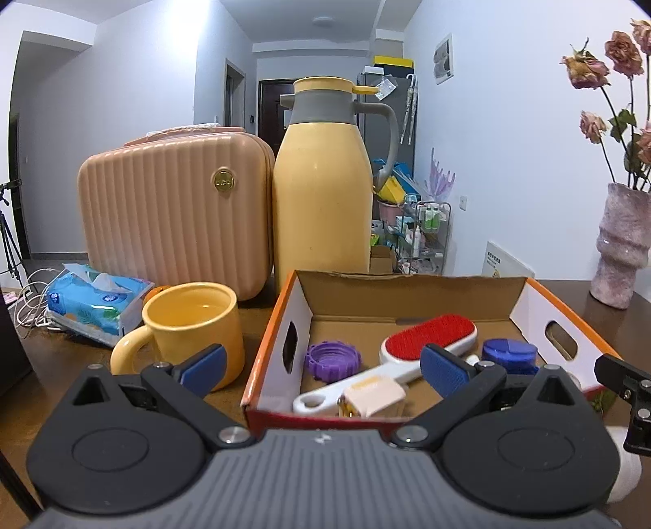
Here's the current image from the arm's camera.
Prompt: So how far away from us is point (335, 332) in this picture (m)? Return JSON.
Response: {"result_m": 0.365}

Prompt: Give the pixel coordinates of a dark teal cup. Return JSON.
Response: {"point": null}

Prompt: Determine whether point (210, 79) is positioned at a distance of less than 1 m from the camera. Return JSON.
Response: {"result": false}

